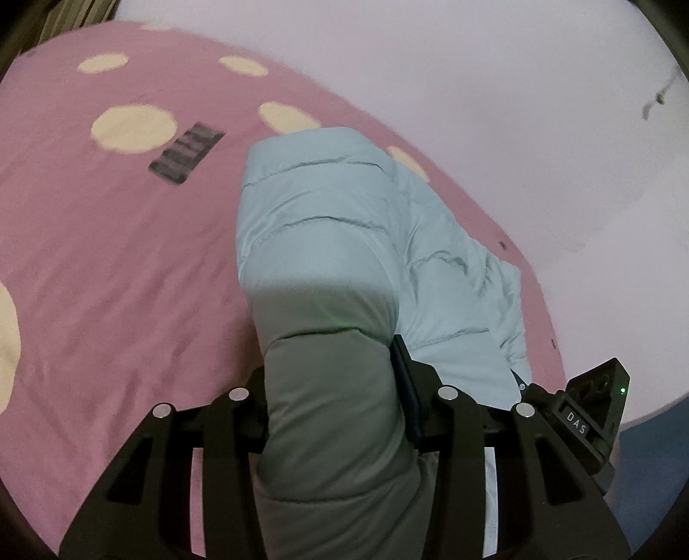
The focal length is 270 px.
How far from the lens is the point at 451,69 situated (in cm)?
37.2

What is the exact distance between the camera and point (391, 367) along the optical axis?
0.097 metres

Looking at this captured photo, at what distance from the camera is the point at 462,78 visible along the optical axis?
0.381 meters

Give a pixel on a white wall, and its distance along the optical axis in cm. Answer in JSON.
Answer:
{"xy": [495, 86], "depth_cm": 37.5}

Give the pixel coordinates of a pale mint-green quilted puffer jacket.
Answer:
[344, 224]

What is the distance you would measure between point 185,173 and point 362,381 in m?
0.223

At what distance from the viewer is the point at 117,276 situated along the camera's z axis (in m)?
0.122

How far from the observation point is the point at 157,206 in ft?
0.532

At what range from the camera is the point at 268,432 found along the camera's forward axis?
0.069 m

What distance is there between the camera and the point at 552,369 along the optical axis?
0.484 meters

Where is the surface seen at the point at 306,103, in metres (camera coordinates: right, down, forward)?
(-0.070, -0.316, 0.397)

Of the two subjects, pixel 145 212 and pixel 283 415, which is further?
pixel 145 212

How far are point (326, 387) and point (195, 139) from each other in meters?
0.271

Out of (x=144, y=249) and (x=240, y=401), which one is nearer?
(x=240, y=401)

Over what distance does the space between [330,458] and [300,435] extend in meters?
0.012

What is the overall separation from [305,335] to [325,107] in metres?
0.481

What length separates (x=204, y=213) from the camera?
18.7 centimetres

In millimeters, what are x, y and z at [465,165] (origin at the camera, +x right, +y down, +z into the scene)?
(281, -266, 533)

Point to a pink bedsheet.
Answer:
(107,258)

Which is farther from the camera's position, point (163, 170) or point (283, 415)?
point (163, 170)
